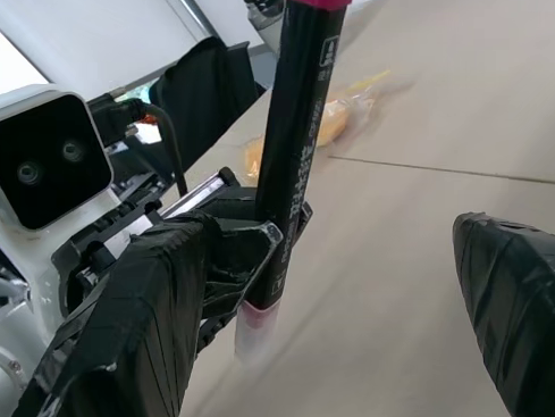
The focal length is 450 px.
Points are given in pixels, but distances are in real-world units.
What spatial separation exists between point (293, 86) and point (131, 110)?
0.124 metres

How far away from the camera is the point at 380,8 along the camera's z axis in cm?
69.3

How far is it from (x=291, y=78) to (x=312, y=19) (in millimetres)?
14

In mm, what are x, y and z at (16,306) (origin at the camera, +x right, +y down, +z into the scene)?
(-129, 48, 223)

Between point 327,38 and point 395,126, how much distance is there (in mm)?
366

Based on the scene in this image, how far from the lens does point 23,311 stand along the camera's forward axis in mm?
223

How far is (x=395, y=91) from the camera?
476 mm

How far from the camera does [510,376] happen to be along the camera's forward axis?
0.241 feet

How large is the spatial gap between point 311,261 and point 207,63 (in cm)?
72.8

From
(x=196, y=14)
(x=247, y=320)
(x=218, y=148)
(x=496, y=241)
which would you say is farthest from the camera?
(x=196, y=14)

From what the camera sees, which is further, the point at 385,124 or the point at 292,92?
the point at 385,124

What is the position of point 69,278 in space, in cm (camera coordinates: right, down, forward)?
(-7.5, 2.5, 16.3)

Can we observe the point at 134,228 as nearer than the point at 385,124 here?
Yes

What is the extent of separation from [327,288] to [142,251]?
0.866 ft

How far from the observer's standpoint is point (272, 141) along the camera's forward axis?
99mm

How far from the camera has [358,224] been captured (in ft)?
1.182

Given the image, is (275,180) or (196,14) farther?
(196,14)

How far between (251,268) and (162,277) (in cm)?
4.4

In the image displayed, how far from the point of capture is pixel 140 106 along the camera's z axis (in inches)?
7.65

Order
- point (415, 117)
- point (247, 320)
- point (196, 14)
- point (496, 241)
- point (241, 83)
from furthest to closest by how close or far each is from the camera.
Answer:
point (196, 14)
point (241, 83)
point (415, 117)
point (247, 320)
point (496, 241)

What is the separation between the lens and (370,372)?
260 mm

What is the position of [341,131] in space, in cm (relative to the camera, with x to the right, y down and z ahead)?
(6.6, -8.0, 46.1)

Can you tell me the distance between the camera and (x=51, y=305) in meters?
0.173
